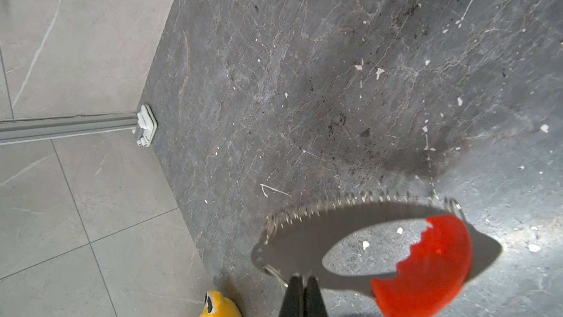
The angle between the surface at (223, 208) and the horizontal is 0 degrees.
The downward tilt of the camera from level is 45 degrees.
